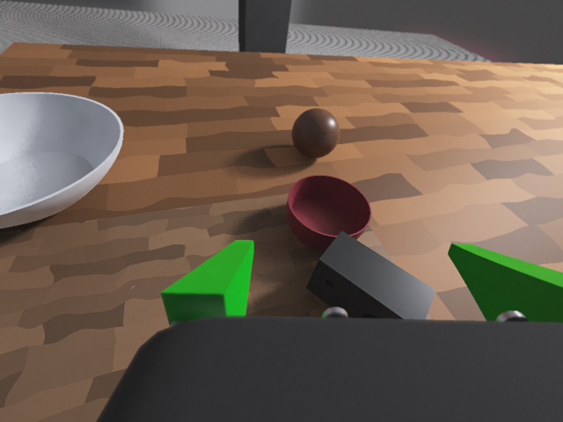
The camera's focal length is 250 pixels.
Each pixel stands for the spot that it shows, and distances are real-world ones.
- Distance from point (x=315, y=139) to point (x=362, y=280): 19 centimeters
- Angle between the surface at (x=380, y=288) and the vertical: 90°
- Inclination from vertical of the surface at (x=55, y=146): 48°
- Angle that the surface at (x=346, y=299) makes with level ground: 90°
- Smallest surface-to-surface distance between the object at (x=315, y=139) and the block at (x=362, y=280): 14 centimeters
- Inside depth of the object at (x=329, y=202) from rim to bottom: 3 centimeters
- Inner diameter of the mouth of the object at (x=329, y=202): 8 centimeters
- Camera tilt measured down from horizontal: 48°
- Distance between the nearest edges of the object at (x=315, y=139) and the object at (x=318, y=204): 6 centimeters
